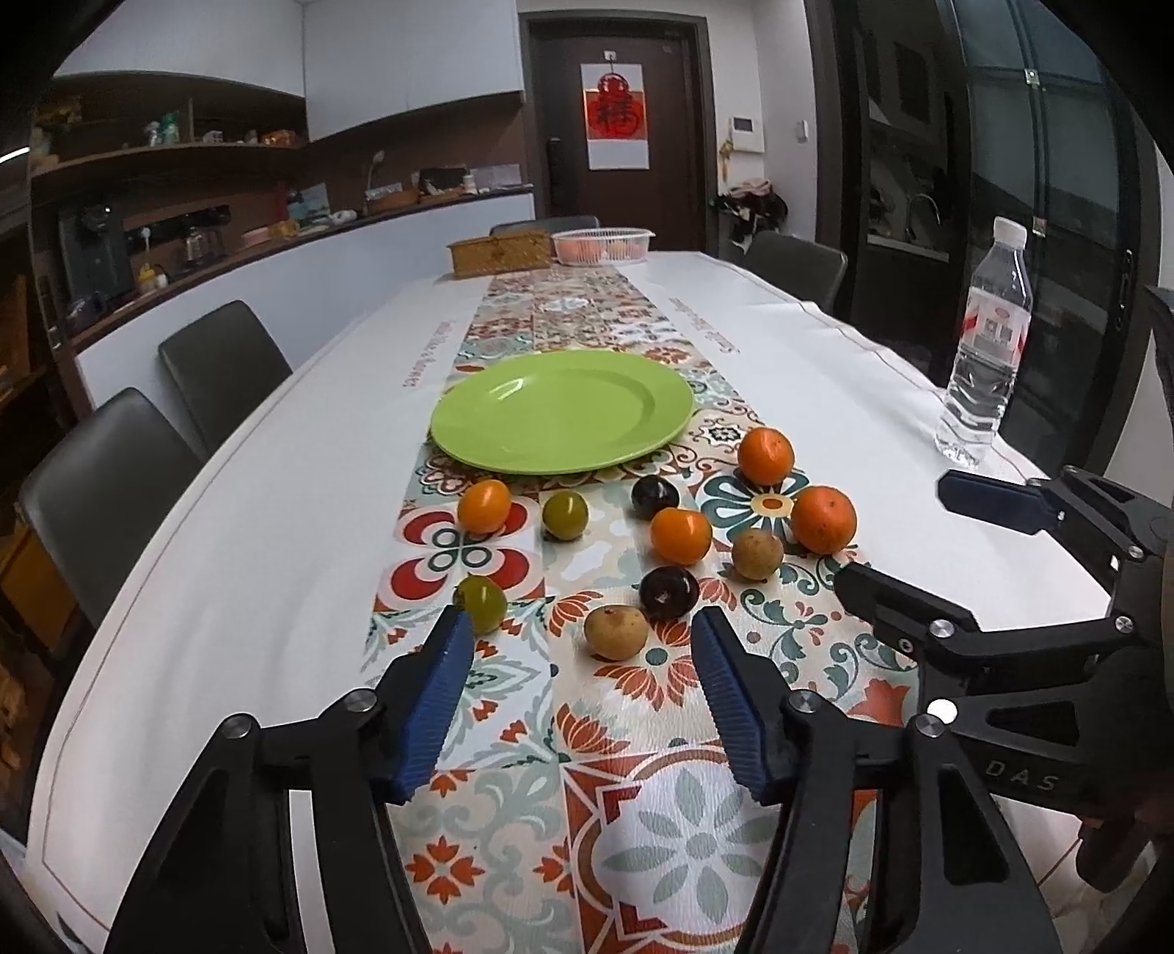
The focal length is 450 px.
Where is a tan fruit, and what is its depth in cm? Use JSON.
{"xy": [614, 631], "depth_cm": 18.7}
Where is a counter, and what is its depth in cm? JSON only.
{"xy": [241, 514], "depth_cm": 31.2}
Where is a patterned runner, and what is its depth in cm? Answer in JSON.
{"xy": [507, 741], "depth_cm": 17.0}
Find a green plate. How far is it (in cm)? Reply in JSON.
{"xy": [562, 406], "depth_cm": 38.7}
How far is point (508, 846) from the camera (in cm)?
13.3
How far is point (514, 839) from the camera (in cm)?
13.5
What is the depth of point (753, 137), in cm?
168.7
